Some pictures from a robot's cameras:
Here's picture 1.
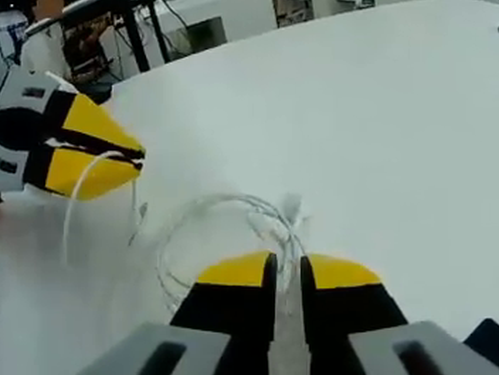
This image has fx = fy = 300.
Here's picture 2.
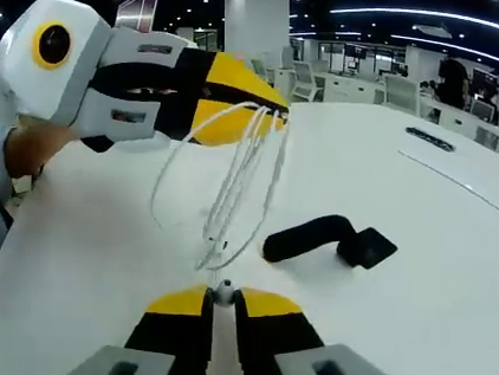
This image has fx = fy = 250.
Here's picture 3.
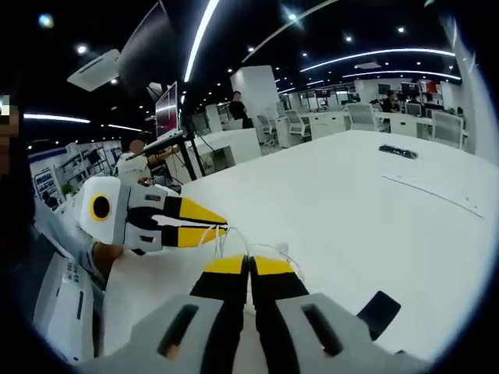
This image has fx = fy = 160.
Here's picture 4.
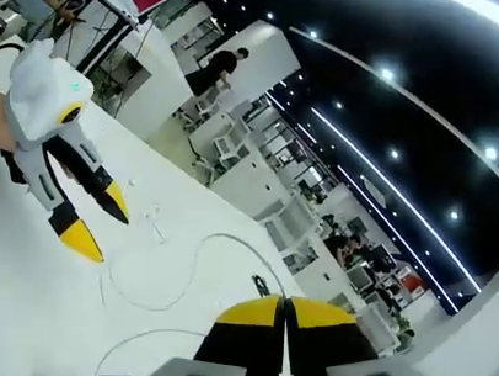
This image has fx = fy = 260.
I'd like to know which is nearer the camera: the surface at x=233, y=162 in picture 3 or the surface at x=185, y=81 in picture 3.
surface at x=233, y=162 in picture 3

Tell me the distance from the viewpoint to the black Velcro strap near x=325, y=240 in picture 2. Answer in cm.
16.5

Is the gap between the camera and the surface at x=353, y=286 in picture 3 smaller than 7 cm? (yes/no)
No.

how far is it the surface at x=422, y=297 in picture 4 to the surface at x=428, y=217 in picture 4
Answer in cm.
150.5

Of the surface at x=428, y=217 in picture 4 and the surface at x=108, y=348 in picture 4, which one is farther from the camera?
surface at x=428, y=217 in picture 4

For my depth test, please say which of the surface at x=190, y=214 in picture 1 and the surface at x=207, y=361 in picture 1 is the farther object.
surface at x=190, y=214 in picture 1

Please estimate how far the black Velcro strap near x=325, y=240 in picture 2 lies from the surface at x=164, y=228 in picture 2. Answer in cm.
13.2

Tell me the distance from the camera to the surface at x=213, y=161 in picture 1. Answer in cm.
23.9

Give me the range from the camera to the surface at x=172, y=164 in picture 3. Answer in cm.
183.9

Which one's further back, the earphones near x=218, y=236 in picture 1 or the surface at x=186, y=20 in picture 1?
surface at x=186, y=20 in picture 1

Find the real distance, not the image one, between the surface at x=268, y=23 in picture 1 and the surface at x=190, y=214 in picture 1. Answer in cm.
200.7

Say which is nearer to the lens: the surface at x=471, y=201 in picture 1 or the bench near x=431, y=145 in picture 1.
surface at x=471, y=201 in picture 1

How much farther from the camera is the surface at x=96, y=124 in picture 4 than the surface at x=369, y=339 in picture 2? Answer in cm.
37.7

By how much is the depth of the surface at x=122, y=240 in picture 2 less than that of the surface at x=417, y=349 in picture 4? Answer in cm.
181.9

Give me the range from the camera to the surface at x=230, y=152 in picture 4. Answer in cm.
338.5

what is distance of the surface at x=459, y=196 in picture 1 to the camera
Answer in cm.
15.0

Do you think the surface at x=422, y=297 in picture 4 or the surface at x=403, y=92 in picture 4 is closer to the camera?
surface at x=403, y=92 in picture 4

